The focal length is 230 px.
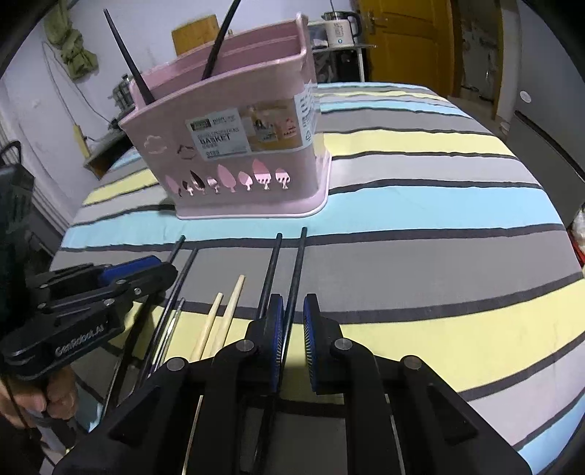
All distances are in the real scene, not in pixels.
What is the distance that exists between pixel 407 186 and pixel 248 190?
124 millimetres

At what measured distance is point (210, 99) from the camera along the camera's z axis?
100mm

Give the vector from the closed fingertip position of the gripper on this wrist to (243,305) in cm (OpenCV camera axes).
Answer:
(-3.0, 0.0, 0.3)

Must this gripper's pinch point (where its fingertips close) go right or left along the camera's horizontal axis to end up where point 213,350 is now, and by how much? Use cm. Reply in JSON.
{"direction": "left", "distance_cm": 4.7}

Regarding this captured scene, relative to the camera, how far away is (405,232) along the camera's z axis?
134 mm

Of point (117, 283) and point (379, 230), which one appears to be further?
point (379, 230)

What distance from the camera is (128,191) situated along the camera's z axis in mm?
269

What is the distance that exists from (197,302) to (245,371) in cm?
8.9

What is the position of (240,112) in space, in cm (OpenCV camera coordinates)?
(-2.8, -7.4, 10.7)

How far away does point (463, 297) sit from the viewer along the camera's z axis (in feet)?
0.330

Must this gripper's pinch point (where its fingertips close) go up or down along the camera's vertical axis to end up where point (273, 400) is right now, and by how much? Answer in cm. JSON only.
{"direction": "down", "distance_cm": 4.4}

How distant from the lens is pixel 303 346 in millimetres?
111

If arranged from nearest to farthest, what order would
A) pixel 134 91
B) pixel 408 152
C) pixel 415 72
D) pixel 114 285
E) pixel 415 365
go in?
pixel 415 365
pixel 114 285
pixel 134 91
pixel 408 152
pixel 415 72

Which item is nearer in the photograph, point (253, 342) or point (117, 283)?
point (253, 342)

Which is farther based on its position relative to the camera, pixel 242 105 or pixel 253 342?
pixel 242 105

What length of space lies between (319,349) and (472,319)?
9.4 centimetres

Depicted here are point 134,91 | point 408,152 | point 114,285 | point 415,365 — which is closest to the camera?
point 415,365

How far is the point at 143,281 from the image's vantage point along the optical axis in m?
0.121

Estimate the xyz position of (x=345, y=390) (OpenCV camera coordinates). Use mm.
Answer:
(19, 49, 63)

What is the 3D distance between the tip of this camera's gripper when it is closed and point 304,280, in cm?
1.8

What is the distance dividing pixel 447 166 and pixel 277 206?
0.160 meters

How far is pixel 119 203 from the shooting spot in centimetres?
25.6

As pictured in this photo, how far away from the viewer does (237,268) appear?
149 millimetres

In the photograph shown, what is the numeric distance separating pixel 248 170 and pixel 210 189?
0.041 meters

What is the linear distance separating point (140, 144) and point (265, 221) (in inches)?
4.74

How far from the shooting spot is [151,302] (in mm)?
147

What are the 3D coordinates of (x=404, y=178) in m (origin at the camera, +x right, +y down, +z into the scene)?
(0.093, -0.055, 0.163)
